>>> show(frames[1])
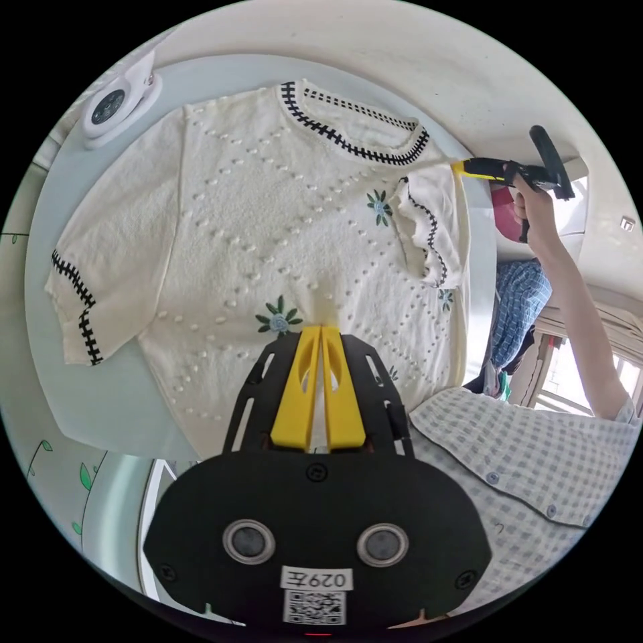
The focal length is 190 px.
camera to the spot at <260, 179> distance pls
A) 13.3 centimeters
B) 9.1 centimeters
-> A
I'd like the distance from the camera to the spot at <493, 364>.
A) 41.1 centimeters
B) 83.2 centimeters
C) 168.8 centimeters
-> B
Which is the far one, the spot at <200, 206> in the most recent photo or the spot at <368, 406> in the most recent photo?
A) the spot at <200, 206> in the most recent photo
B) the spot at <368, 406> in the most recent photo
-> A
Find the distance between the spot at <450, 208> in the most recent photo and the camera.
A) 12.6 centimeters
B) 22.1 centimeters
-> B
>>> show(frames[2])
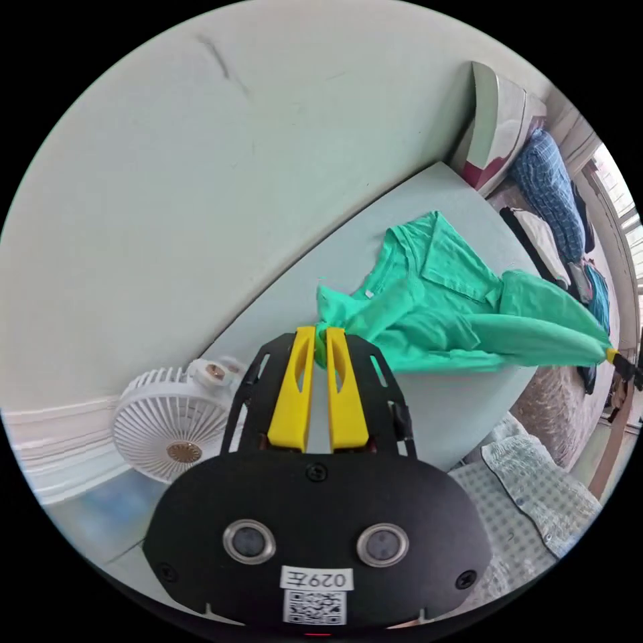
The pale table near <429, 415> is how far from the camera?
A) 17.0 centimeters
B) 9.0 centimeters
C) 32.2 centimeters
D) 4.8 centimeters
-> C
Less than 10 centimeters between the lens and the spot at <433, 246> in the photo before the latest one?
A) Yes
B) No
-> B
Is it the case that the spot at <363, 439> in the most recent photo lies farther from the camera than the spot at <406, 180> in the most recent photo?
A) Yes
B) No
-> B
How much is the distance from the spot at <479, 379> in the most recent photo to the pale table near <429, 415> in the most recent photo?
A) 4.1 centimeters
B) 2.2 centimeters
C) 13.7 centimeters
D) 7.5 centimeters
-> C
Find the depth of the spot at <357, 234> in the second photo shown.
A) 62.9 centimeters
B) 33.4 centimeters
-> B
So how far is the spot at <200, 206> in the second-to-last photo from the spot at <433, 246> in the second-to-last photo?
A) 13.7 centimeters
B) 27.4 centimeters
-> B
